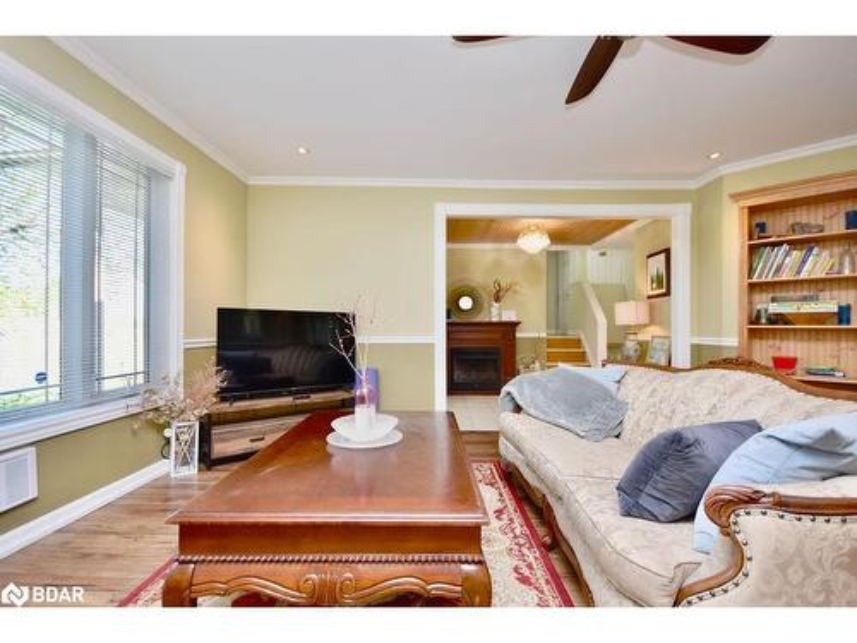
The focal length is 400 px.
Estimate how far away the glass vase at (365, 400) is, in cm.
185.9
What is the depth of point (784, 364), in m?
3.252
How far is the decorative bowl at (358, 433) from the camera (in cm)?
187.2
